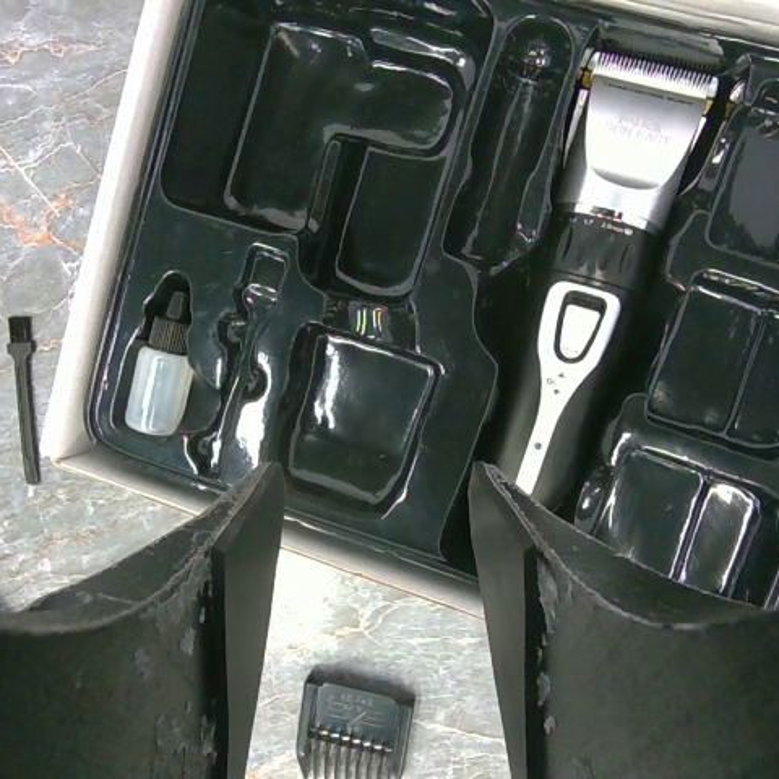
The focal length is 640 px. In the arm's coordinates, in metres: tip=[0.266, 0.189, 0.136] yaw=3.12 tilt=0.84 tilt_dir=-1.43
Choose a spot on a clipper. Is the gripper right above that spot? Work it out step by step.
Clipper: pixel (638, 122)
Spot straight below the gripper: (415, 442)
Gap right in the image ~ 0.075 m
Gap up in the image ~ 0.108 m
Image right, in the arm's axes = (cos(yaw), sin(yaw)) = (cos(3.12), sin(3.12)) = (-1.000, 0.022)
Image up, in the arm's axes = (-sin(yaw), cos(yaw)) = (-0.022, -1.000)
Move = gap right * image right + gap up * image up = 0.075 * (-1.000, 0.022) + 0.108 * (-0.022, -1.000) = (-0.077, -0.106) m
Target = tip + move = (0.266, 0.189) + (-0.077, -0.106) = (0.189, 0.083) m
Length of the move = sqrt((-0.077)**2 + (-0.106)**2) = 0.131 m
Lined up (within 0.02 m)? 0.131 >= 0.02, so no
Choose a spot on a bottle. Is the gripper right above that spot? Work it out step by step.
Bottle: pixel (163, 377)
Spot straight below the gripper: (415, 442)
Gap right in the image ~ -0.092 m
Gap up in the image ~ 0.023 m
Image right, in the arm's axes = (cos(yaw), sin(yaw)) = (cos(3.12), sin(3.12)) = (-1.000, 0.022)
Image up, in the arm's axes = (-sin(yaw), cos(yaw)) = (-0.022, -1.000)
Move = gap right * image right + gap up * image up = -0.092 * (-1.000, 0.022) + 0.023 * (-0.022, -1.000) = (0.091, -0.025) m
Target = tip + move = (0.266, 0.189) + (0.091, -0.025) = (0.357, 0.164) m
Length of the move = sqrt(0.091**2 + (-0.025)**2) = 0.094 m
Lined up (within 0.02 m)? 0.094 >= 0.02, so no
